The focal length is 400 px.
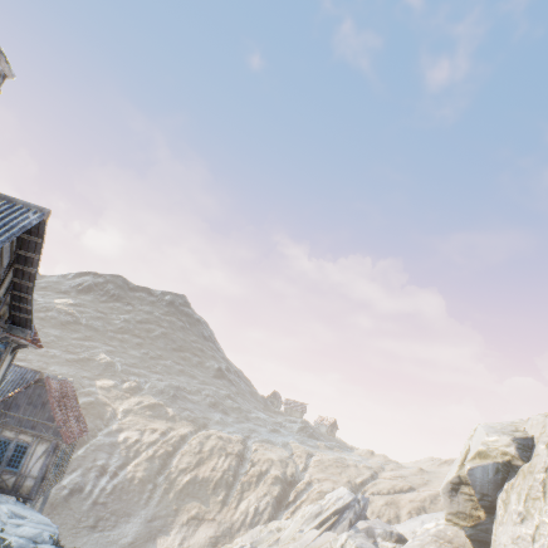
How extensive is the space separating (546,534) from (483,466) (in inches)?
280

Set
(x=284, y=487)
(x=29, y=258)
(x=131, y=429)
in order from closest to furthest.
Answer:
(x=29, y=258) → (x=284, y=487) → (x=131, y=429)

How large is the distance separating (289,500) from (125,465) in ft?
68.9

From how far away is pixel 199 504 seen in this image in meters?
45.8

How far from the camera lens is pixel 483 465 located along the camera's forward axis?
2859 centimetres

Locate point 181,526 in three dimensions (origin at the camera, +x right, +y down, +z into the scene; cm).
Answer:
(-1002, 2737, 4192)

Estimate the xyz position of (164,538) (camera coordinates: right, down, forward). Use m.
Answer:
(-11.31, 27.24, 39.65)

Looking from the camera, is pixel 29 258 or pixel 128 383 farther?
pixel 128 383

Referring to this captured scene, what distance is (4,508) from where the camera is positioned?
1627 cm

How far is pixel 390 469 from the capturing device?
2664 inches

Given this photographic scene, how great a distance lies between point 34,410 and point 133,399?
169 feet

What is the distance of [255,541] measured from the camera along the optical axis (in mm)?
39857

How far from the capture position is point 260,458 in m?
58.7

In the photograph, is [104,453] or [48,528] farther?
[104,453]

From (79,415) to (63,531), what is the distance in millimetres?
18903

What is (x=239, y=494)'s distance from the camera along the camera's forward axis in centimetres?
4895

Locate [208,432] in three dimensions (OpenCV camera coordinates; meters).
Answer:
(-10.56, 25.51, 62.54)

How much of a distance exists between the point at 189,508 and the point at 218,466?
898cm

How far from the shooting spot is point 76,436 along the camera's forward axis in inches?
904

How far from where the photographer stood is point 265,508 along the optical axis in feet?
153

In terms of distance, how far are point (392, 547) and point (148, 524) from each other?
980 inches

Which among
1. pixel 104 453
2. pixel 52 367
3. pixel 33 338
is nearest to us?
pixel 33 338

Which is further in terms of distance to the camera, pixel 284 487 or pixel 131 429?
pixel 131 429
